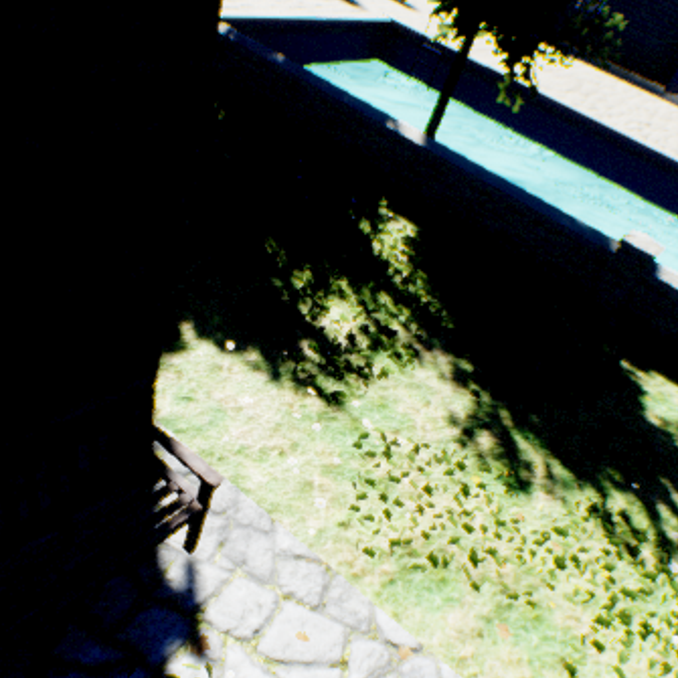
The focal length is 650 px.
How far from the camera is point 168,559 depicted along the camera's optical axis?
3824 millimetres

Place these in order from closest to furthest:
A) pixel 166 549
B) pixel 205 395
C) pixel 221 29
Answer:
pixel 166 549 → pixel 205 395 → pixel 221 29

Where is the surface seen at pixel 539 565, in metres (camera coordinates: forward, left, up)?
(4.84, -1.51, -1.74)

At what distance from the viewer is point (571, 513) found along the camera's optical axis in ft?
17.8

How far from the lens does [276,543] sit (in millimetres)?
4197

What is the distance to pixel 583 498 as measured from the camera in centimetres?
567

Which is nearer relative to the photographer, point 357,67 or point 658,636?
point 658,636

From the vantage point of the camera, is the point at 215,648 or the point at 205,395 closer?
the point at 215,648

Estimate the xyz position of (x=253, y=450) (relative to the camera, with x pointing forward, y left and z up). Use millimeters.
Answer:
(4834, 659, -870)

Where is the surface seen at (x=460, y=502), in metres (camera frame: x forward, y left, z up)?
(5.05, -0.94, -1.32)

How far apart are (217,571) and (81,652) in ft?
3.12

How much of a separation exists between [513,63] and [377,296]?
4.68 metres

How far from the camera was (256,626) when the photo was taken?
12.0 feet

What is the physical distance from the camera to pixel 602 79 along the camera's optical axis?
22.9 metres

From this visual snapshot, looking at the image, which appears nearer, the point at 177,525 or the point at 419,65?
the point at 177,525

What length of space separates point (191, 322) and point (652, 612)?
4414 millimetres

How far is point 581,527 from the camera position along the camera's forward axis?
5332 mm

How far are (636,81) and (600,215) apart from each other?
912cm

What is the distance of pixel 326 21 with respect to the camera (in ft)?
56.8

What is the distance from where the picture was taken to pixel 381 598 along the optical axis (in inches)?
162

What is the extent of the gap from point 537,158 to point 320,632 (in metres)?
17.1

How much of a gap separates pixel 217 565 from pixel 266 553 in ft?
1.16

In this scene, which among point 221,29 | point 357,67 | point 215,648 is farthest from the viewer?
point 357,67
